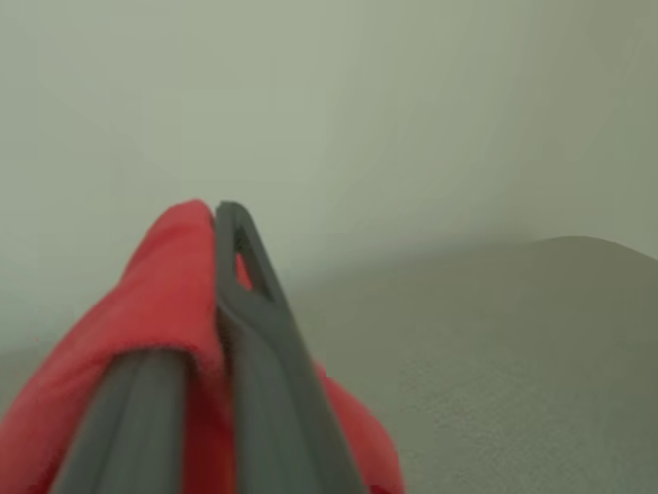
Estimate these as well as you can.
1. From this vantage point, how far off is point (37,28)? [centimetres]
~40.8 centimetres
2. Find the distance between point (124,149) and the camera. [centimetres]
~51.1 centimetres
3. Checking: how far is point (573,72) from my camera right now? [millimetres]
~748 millimetres
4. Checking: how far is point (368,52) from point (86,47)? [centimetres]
~28.8 centimetres
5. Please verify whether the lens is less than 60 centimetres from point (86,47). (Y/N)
Y
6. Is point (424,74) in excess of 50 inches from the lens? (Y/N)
N
